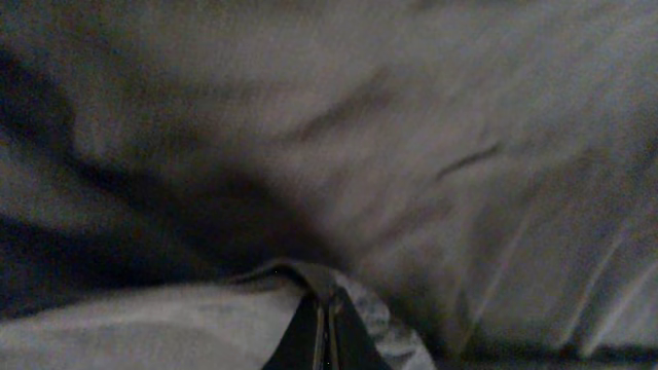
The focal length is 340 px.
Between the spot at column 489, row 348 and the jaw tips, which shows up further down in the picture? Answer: the spot at column 489, row 348
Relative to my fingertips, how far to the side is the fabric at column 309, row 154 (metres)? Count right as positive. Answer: -0.007
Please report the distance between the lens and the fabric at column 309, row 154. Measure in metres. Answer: 0.133
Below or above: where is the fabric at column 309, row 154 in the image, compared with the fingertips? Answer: above
